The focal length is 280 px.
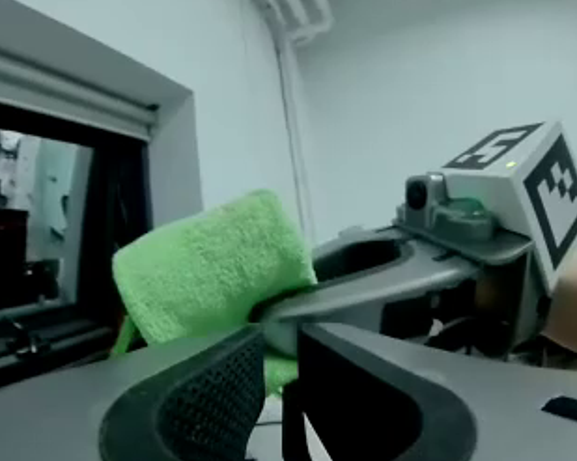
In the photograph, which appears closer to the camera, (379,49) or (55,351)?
(55,351)

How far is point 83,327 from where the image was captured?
94.1 centimetres

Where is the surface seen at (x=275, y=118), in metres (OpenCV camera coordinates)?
(-0.078, -0.692, 1.647)

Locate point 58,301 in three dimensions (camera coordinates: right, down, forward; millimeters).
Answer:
(-1005, 349, 1039)

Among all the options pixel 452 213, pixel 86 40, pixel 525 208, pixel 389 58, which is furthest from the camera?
pixel 389 58

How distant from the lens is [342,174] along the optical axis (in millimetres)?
2104

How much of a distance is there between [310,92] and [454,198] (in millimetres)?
2266

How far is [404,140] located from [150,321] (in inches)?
85.54

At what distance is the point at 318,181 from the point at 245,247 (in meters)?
1.98

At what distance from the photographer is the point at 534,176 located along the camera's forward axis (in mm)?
106

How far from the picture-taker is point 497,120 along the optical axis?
1.72m

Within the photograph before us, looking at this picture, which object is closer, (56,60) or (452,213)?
(452,213)

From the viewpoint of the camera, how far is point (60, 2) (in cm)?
39.6

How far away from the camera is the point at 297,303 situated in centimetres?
12.7

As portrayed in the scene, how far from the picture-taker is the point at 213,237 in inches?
4.48

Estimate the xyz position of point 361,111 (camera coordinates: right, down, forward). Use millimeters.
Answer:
(574, -913, 2021)

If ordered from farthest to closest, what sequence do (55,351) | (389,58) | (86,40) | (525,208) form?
(389,58) > (55,351) > (86,40) > (525,208)

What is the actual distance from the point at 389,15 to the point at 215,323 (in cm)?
267.3

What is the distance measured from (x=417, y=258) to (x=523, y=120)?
94.46 inches

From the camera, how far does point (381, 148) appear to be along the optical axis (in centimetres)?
199.9

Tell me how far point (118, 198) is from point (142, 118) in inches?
12.47

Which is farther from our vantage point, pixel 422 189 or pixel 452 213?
pixel 422 189

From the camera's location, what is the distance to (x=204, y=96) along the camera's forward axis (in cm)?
94.3
